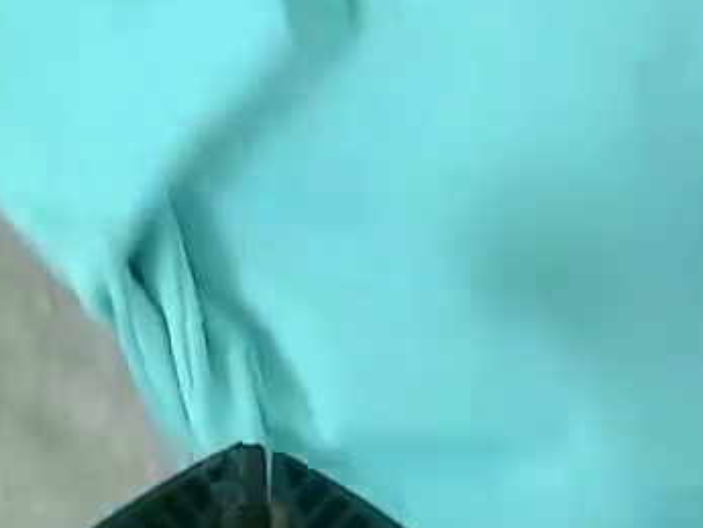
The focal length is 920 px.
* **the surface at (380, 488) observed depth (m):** 0.191
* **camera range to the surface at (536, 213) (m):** 0.172
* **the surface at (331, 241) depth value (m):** 0.168
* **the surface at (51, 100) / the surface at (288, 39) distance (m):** 0.044
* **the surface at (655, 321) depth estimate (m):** 0.182
